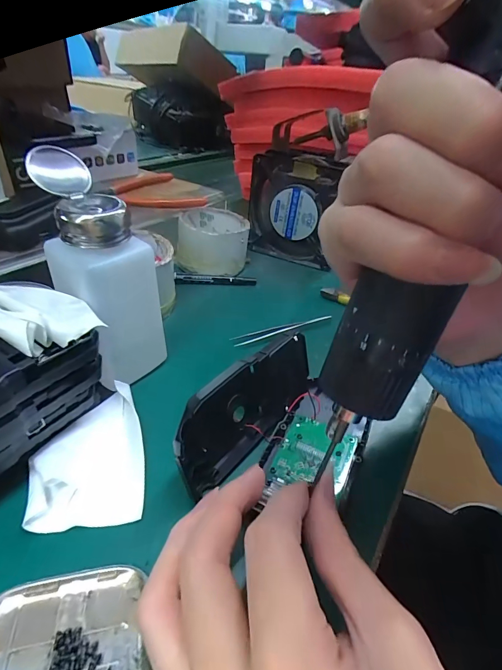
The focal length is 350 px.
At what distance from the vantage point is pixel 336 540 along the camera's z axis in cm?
14.4

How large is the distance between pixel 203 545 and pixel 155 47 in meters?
1.03

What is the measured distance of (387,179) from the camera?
0.10 m

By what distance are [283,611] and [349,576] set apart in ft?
0.15

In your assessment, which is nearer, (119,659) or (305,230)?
(119,659)

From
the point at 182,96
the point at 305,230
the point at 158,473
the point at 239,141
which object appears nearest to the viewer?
the point at 158,473

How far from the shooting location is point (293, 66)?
0.50 meters

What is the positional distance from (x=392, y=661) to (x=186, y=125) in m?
1.04

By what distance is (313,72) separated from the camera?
48.8 cm

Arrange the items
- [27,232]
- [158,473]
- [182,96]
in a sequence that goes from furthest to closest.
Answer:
[182,96]
[27,232]
[158,473]

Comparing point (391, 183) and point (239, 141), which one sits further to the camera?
point (239, 141)

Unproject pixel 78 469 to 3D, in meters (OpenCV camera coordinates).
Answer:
(-0.099, 0.077, 0.199)

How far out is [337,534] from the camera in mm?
146

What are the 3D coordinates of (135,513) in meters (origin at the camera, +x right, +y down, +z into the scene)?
(-0.062, 0.096, 0.187)

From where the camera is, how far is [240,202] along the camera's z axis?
2.238 feet

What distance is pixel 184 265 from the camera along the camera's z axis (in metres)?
0.39

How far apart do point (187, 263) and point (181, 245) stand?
0.067 ft

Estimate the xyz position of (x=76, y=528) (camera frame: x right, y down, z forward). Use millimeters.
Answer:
(-91, 100, 180)

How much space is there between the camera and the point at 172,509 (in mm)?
194

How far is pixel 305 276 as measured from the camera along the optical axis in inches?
16.80

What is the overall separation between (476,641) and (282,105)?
707mm

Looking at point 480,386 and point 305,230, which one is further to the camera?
point 305,230

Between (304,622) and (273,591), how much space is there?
0.01 meters
